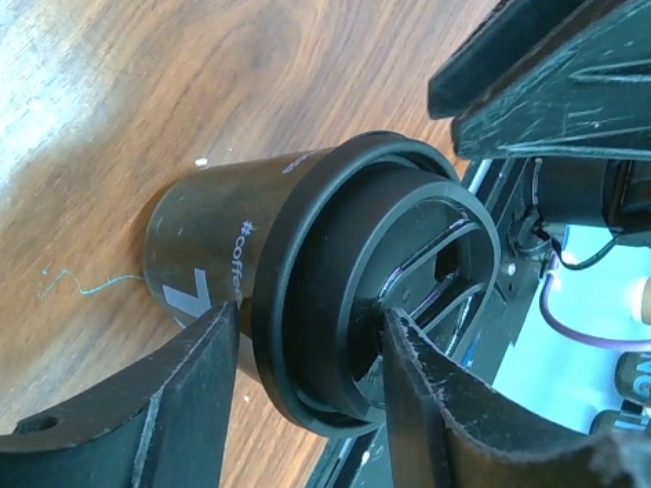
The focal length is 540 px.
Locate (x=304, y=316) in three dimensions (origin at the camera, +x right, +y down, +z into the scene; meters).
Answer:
(-0.005, 0.017, 0.131)

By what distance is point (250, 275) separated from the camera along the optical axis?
14.3 centimetres

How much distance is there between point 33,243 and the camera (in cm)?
17.9

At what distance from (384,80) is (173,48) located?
13.1 cm

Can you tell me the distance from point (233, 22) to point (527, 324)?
1.200ft

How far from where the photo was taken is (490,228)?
6.36 inches

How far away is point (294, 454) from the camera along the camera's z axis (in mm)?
283

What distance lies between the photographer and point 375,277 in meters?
0.136

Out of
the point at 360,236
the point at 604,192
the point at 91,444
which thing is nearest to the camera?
the point at 91,444

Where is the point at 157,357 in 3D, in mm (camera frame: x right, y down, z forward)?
(-32, 22, 104)

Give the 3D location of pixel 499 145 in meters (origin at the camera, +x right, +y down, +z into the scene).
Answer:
(0.050, -0.028, 0.152)

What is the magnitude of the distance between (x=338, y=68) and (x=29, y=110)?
149 mm

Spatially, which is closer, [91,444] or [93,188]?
[91,444]

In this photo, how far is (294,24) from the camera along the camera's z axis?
0.808 ft

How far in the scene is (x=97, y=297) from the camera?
0.197 m

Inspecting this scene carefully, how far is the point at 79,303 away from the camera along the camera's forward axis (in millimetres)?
192

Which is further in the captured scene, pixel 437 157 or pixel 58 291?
pixel 58 291

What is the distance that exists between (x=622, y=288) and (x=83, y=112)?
0.663 metres

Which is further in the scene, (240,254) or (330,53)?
(330,53)

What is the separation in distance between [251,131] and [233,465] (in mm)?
154

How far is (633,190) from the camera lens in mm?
350

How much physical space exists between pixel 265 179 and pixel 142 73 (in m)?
0.080

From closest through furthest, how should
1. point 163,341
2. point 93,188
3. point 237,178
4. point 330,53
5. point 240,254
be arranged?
point 240,254 → point 237,178 → point 93,188 → point 163,341 → point 330,53
